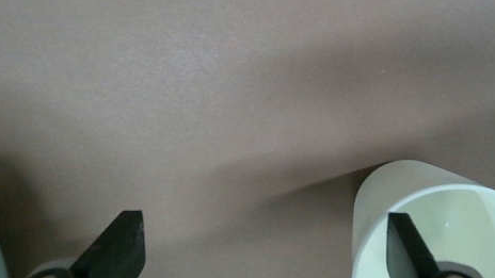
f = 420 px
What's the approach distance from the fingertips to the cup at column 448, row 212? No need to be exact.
about 60 millimeters
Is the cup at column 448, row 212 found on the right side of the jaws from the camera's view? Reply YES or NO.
YES
